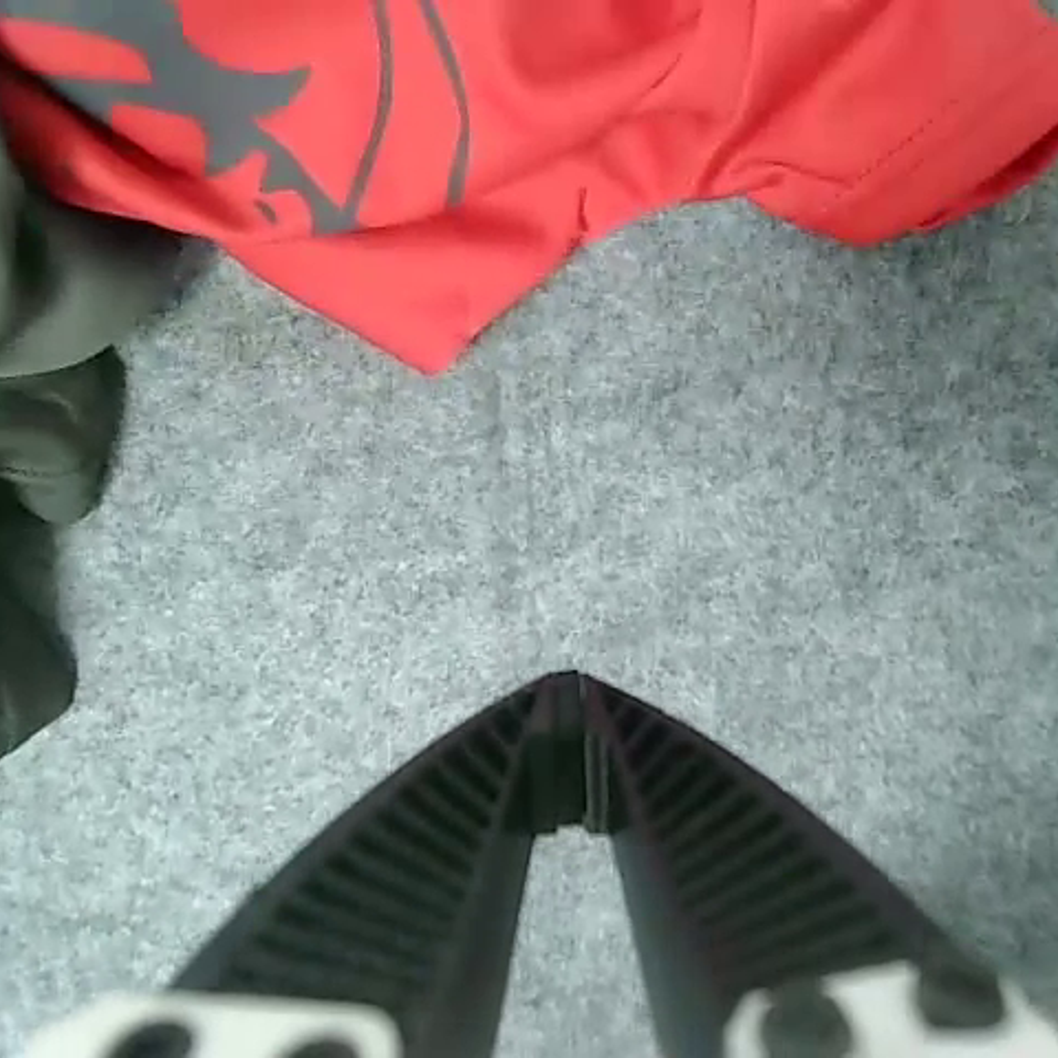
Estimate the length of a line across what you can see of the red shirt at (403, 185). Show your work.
Physical span ≈ 20.1 cm
Opposite edges: (47, 185), (1019, 185)
Apparent span = 1019 - 47 = 972 px
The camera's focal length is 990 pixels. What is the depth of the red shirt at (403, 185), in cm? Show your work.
Depth = focal length × physical span / apparent span = 990 × 20.1 / 972 = 20.5 cm
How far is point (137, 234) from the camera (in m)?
0.227
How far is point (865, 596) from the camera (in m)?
0.242
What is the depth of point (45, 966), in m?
0.276
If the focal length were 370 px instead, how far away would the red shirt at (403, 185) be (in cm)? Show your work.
Depth = focal length × physical span / apparent span = 370 × 20.1 / 972 = 7.7 cm
